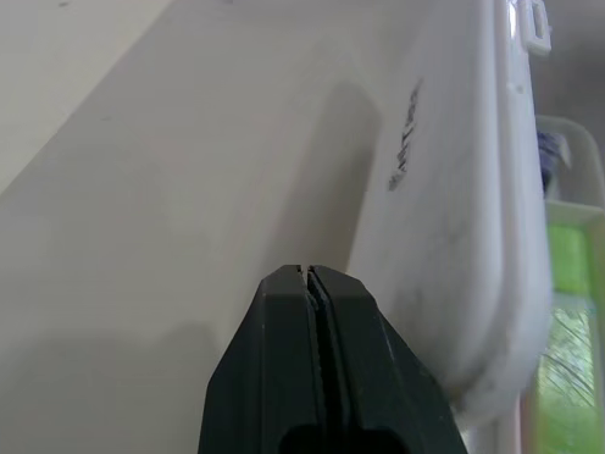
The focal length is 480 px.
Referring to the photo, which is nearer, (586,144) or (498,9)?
(498,9)

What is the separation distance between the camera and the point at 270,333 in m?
0.07

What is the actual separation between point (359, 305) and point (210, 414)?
0.03 meters

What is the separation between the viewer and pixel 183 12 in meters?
0.34

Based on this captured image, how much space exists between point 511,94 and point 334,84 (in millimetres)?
187

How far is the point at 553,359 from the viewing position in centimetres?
16.0

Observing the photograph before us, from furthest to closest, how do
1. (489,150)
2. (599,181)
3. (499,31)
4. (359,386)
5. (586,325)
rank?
(599,181) > (586,325) > (499,31) > (489,150) > (359,386)

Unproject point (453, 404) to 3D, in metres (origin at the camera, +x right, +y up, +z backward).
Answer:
(0.024, -0.028, -0.076)

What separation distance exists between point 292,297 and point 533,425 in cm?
10.4

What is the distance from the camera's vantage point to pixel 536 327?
0.243 ft

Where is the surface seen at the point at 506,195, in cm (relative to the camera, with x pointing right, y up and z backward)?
(3.5, 0.5, -8.6)

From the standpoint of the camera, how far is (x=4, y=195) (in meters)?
0.22

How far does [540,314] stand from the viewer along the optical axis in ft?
0.25

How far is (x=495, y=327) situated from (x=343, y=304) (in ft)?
0.08

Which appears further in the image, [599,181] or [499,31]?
[599,181]

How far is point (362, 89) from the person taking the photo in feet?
0.91

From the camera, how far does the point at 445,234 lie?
0.301ft

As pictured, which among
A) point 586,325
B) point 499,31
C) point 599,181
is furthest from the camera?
point 599,181

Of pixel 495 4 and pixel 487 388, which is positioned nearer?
pixel 487 388

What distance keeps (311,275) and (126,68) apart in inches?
10.22

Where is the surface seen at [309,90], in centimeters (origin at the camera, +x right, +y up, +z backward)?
(0.3, 7.7, -27.7)

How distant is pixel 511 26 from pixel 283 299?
0.09m

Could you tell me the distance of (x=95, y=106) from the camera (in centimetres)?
27.2
